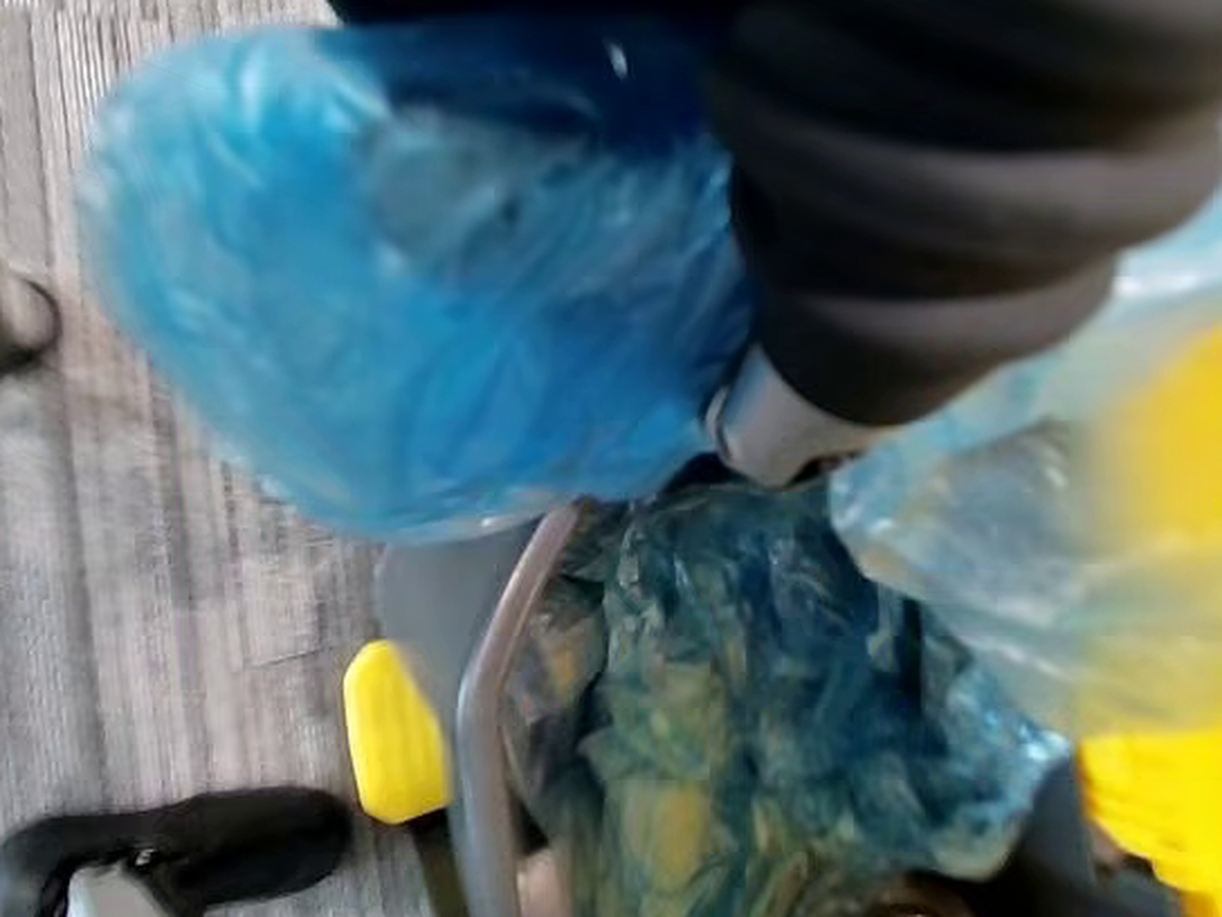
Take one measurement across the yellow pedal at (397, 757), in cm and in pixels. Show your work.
Actual size ≈ 12.8 cm
Edge pixels: (374, 644), (411, 820)
Apparent size = √((411 − 374)² + (820 − 644)²) = 180 px
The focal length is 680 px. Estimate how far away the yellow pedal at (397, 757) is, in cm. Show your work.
Distance from the camera = focal length × actual size ÷ apparent size = 680 × 12.8 ÷ 180 = 48.4 cm
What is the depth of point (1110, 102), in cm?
4.8
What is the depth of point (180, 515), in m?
0.48
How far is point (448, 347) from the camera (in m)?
0.09
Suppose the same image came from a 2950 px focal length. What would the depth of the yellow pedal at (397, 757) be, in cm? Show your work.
Distance from the camera = focal length × actual size ÷ apparent size = 2950 × 12.8 ÷ 180 = 209.8 cm
